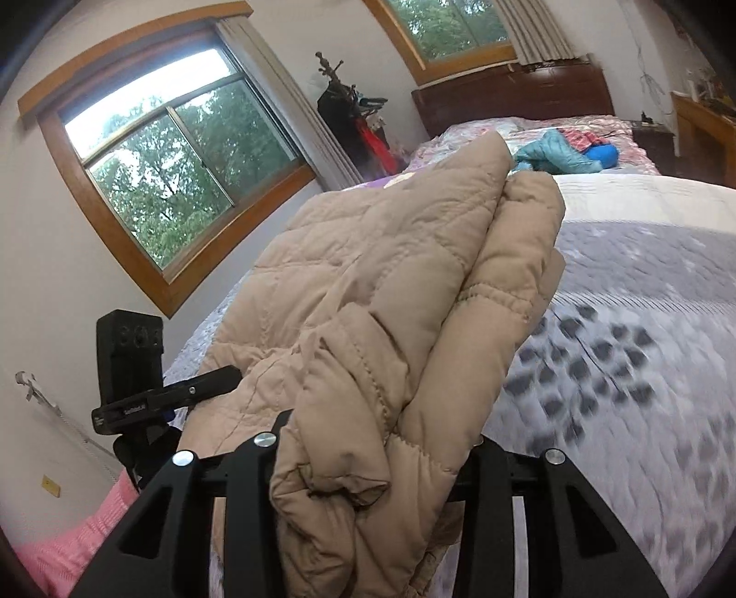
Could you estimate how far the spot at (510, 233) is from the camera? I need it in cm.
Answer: 9.0 centimeters
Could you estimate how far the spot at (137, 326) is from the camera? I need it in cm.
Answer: 20.0 centimeters
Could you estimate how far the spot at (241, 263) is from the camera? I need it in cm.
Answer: 164.2 centimeters
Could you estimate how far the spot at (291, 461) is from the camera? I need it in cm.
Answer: 6.9 centimeters
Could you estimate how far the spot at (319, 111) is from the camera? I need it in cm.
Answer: 184.4 centimeters
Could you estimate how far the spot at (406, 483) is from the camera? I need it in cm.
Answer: 6.8 centimeters
